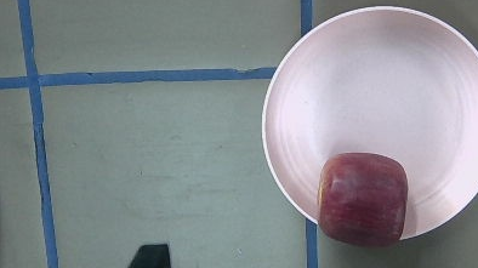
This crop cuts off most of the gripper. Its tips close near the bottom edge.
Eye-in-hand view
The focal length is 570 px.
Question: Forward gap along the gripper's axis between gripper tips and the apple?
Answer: 261 mm.

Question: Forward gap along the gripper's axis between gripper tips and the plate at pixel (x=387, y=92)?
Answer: 329 mm.

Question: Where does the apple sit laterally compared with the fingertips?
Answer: Right by 30 mm.

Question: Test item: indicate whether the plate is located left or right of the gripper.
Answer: Right.

